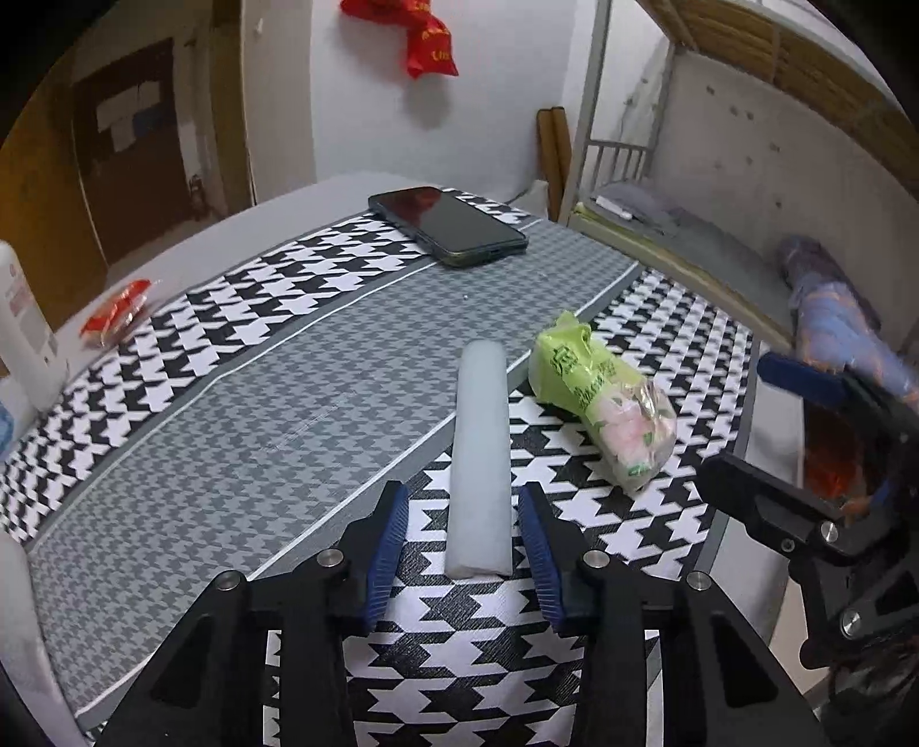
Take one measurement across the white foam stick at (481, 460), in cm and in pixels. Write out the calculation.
Real span ~ 2.3 cm
Opposite edges: (451, 458), (510, 462)
Span in pixels = sqrt((510 - 451)**2 + (462 - 458)**2) = 59 px
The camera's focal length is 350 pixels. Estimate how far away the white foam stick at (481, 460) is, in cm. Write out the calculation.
Depth = focal length * real span / span in pixels = 350 * 2.3 / 59 = 13.6 cm
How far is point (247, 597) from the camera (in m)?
0.062
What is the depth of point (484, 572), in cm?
10.9
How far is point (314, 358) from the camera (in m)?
0.175
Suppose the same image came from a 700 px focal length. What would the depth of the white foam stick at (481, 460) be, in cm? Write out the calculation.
Depth = focal length * real span / span in pixels = 700 * 2.3 / 59 = 27.3 cm
